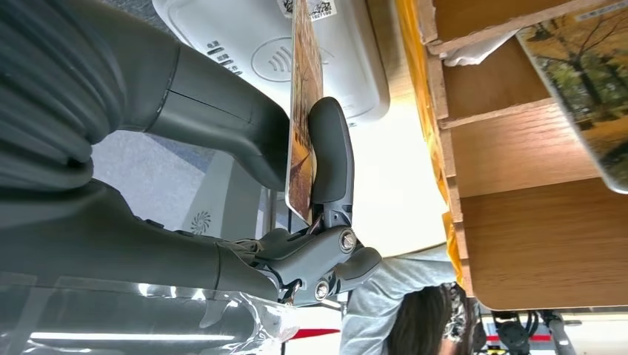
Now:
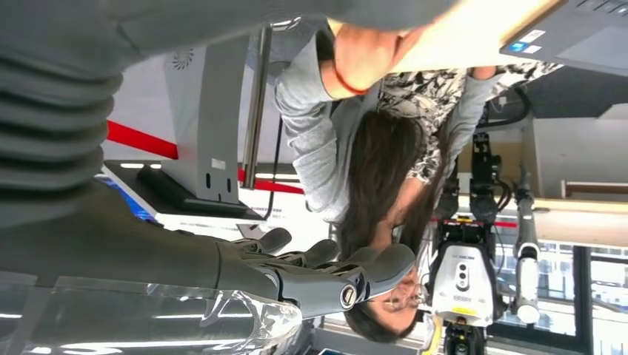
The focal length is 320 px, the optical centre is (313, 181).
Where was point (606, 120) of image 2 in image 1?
hidden
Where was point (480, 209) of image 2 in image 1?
[510, 338]
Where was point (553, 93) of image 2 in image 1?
hidden
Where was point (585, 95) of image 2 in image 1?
hidden
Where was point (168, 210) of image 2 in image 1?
out of view
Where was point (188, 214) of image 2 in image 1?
out of view
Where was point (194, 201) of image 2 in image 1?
out of view
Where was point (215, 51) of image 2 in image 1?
[232, 215]
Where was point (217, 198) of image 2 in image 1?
out of view
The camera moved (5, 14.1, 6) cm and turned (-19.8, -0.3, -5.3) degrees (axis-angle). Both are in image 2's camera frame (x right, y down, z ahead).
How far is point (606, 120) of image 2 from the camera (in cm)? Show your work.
Same point in image 1: hidden, so can't triangulate
Estimated depth ≈ 257.8 cm
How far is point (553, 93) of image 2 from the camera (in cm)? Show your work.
Same point in image 1: hidden, so can't triangulate
Estimated depth ≈ 241.9 cm
